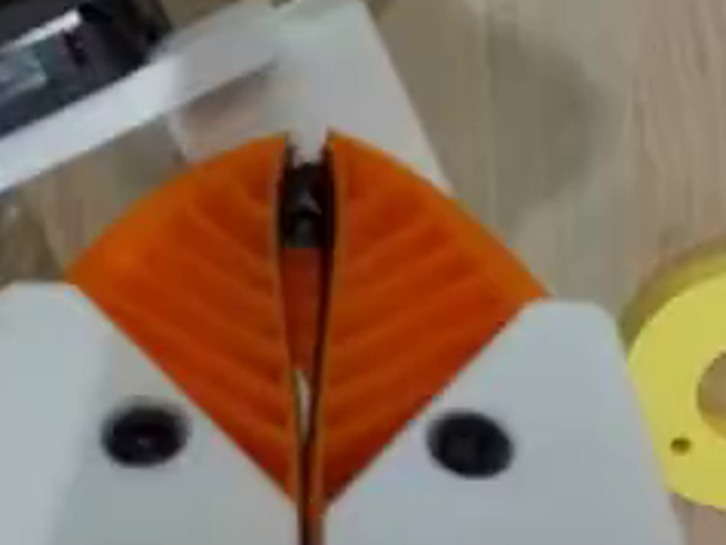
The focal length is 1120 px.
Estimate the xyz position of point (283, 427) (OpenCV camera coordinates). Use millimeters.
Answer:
(-10, 19, 144)

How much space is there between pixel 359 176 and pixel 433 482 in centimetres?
6.6

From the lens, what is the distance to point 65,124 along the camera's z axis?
17.7cm

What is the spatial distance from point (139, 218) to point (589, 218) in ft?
0.786

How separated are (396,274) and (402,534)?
55 millimetres

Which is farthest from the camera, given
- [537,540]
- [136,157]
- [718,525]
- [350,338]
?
[718,525]

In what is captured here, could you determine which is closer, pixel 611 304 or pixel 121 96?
pixel 121 96

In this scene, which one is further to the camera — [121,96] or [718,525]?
[718,525]

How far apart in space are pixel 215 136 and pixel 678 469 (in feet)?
0.863

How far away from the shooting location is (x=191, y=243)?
17.1cm

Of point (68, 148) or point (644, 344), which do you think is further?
point (644, 344)

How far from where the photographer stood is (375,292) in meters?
0.167

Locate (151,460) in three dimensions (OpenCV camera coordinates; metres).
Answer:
(-0.025, 0.022, 0.131)

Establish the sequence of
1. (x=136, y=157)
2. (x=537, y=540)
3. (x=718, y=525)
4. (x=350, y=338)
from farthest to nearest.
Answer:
(x=718, y=525) > (x=136, y=157) > (x=350, y=338) > (x=537, y=540)

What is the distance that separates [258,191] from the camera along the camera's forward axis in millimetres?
179

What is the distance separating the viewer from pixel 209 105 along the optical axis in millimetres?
192

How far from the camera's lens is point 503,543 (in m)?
0.121

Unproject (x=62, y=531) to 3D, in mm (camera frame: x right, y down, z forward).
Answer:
(-32, 27, 120)

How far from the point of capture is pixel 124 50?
0.173 meters

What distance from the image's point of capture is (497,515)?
12.6cm

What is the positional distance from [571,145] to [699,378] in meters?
0.095

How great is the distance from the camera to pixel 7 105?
0.172 m

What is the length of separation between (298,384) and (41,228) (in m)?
0.248
